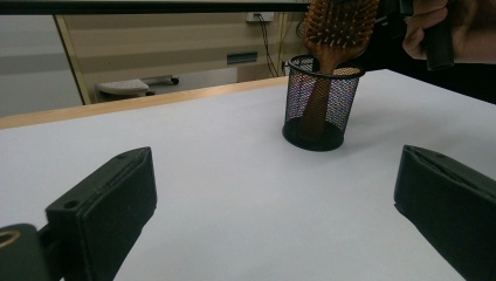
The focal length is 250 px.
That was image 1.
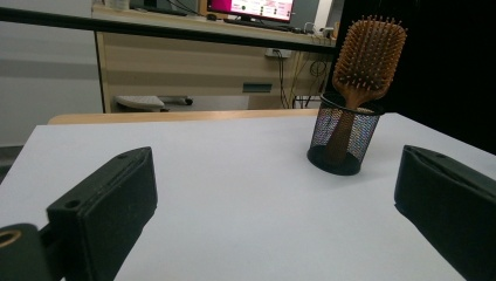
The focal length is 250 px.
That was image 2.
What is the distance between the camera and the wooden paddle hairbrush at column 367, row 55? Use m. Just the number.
0.36
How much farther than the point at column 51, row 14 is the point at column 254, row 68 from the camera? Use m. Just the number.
0.75
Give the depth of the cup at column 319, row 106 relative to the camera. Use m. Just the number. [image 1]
0.29
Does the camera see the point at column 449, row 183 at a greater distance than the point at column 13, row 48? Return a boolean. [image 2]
False
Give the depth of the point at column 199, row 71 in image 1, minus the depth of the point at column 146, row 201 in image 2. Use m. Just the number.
1.41
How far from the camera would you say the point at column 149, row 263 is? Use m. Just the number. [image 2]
0.20
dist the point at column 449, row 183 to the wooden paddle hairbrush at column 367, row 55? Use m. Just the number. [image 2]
0.34
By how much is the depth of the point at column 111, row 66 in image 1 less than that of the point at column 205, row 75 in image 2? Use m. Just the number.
0.22
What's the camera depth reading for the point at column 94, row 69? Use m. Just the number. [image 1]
1.24
